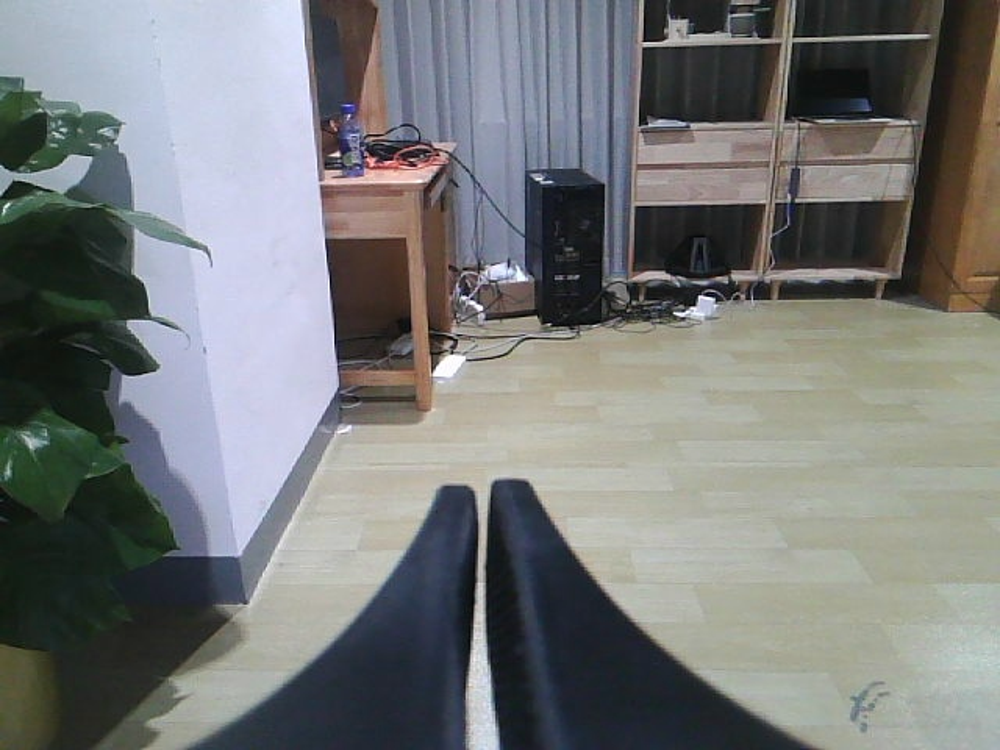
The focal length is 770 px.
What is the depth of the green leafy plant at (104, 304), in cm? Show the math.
True span ~ 72.7 cm
Opposite edges: (104, 113), (104, 628)
Span in pixels = 628 - 113 = 515 px
Depth = focal length * true span / span in pixels = 770 * 72.7 / 515 = 108.7 cm
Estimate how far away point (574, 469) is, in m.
1.912
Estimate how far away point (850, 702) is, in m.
1.324
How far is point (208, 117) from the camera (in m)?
1.455
